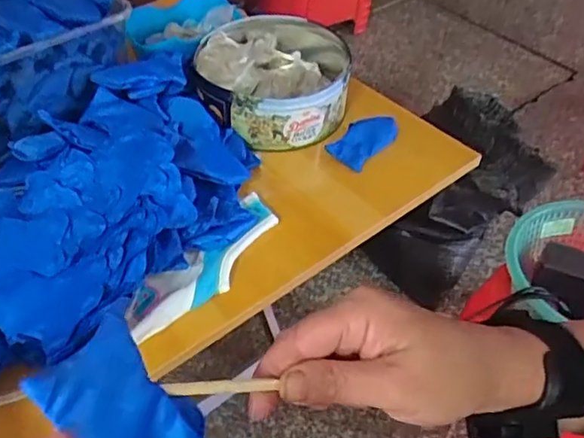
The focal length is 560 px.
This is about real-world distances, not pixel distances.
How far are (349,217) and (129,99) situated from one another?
27.8 centimetres

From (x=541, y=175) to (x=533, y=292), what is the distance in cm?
39.1

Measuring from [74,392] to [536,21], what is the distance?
1.97 metres

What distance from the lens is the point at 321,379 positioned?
27.9cm

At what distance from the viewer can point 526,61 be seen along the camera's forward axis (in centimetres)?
162.2

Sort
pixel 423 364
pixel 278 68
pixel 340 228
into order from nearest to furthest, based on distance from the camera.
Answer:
pixel 423 364
pixel 340 228
pixel 278 68

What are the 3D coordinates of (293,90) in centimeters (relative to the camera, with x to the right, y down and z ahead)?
(0.0, -16.2, 72.2)

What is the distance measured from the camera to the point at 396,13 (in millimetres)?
1835

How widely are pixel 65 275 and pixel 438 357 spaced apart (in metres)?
0.33

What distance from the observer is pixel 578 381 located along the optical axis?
311 mm

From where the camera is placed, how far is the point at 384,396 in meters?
0.28

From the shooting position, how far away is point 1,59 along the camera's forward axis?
54.0cm

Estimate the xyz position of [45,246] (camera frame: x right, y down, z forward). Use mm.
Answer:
(-223, 25, 488)

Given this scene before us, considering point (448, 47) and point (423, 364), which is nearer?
point (423, 364)

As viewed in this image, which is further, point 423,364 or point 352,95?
point 352,95

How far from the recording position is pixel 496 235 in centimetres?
122.3

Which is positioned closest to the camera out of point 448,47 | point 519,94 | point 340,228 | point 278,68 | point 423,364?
point 423,364

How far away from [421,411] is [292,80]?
53.2 centimetres

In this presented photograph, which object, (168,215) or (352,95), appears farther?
(352,95)

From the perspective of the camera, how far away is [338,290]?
1.13 m

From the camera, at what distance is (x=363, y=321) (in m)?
0.29

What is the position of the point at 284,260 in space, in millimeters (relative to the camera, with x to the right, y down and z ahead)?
(-9, 44, 594)

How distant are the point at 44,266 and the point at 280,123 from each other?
302 millimetres
